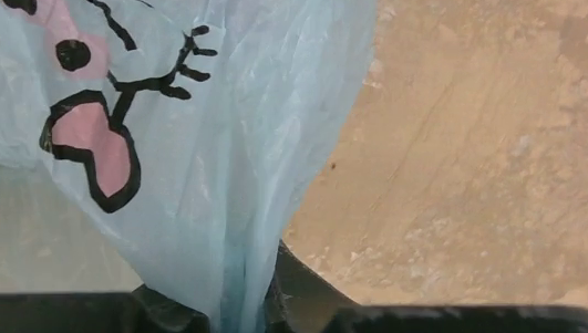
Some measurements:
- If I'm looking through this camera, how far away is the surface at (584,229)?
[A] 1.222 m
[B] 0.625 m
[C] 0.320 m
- C
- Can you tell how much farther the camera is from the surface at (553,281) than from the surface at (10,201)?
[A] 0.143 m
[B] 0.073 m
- B
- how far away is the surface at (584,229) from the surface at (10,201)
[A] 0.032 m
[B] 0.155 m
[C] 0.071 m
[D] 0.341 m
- D
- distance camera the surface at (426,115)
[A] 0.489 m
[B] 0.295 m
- B
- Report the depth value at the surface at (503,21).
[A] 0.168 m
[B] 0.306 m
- B
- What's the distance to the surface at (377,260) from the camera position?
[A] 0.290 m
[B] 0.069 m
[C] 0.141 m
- A
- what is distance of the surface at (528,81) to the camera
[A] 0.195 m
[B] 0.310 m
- B
